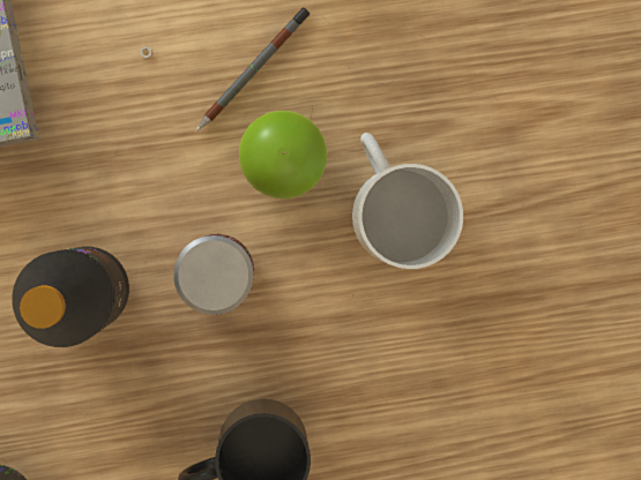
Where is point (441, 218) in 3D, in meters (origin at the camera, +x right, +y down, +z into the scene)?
(0.110, -0.019, 1.481)

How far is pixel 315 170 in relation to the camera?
55.99 inches

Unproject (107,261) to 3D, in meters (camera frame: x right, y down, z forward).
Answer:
(-0.179, 0.018, 1.391)

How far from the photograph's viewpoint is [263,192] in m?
1.43

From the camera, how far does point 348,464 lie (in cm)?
148.6

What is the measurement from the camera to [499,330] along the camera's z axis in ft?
4.88

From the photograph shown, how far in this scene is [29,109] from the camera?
1.45m

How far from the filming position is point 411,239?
148.1 centimetres

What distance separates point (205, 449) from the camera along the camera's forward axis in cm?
148.1

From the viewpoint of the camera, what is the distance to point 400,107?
148.3 centimetres

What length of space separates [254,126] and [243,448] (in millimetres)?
292

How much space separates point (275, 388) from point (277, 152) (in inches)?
8.75

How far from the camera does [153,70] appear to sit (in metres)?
1.47

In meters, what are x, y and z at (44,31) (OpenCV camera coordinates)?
(-0.246, -0.186, 1.471)
